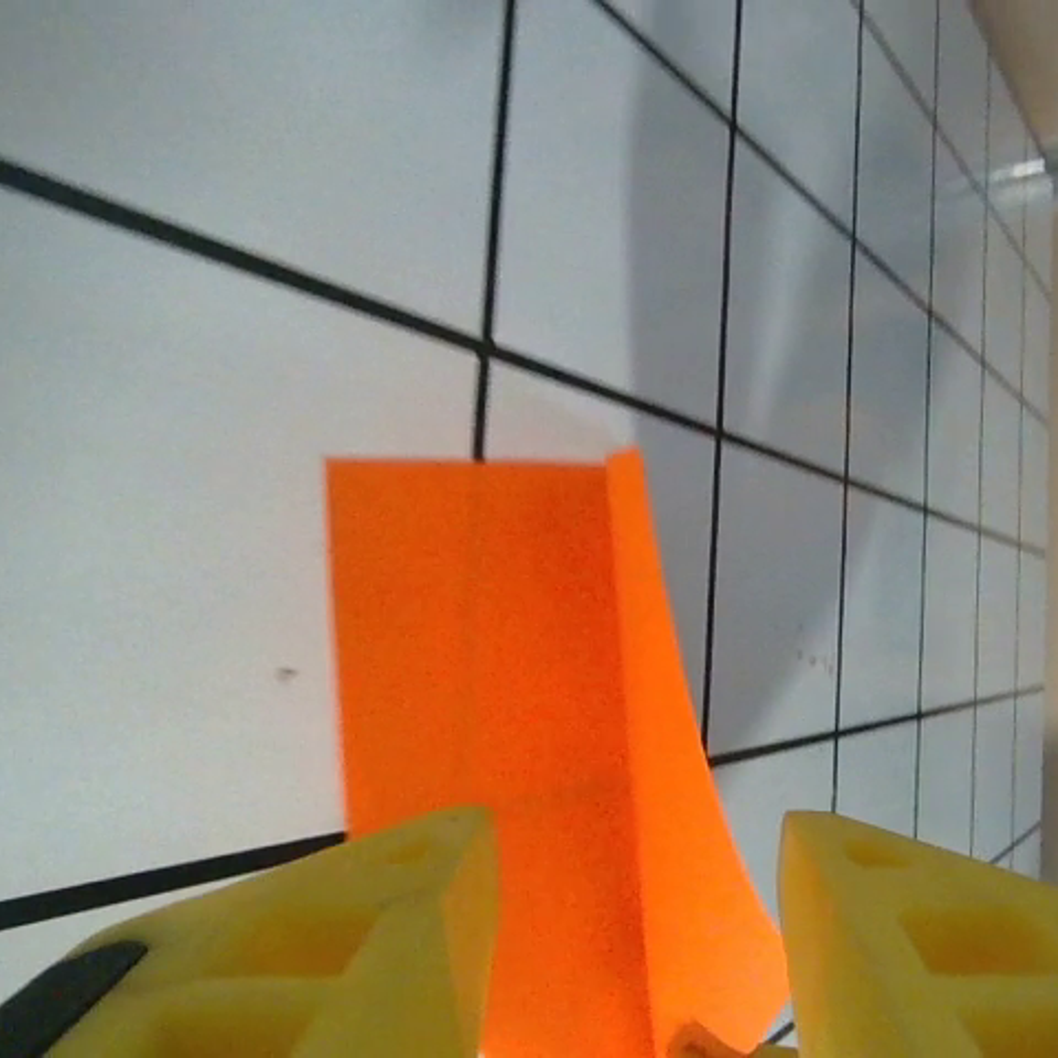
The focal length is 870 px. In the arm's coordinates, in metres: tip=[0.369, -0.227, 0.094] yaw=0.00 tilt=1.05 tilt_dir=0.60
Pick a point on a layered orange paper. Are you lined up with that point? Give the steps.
Layered orange paper: at (510, 673)
Spot straight below the gripper: (219, 758)
Gap right in the image ≈ 0.068 m
Gap up in the image ≈ 0.008 m
Image right, in the arm's axes = (cos(yaw), sin(yaw)) = (cos(0.00), sin(0.00)) = (1.000, 0.000)
Image up, in the arm's axes = (-sin(yaw), cos(yaw)) = (0.000, 1.000)
Move = gap right × image right + gap up × image up = 0.068 × (1.000, 0.000) + 0.008 × (0.000, 1.000) = (0.068, 0.008) m
Target = tip + move = (0.369, -0.227) + (0.068, 0.008) = (0.437, -0.219) m
Length of the move = √(0.068² + 0.008²) = 0.068 m
Lined up (within 0.02 m)? 0.068 ≥ 0.02, so no
